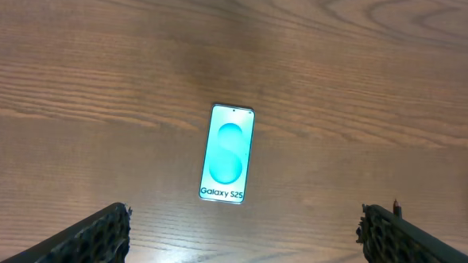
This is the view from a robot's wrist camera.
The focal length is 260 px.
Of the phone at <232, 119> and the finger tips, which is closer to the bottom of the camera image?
The finger tips.
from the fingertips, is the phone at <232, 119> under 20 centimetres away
No.
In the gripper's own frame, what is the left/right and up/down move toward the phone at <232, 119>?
Left by 1.9 centimetres, then down by 9.4 centimetres.
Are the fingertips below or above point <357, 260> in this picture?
Above.
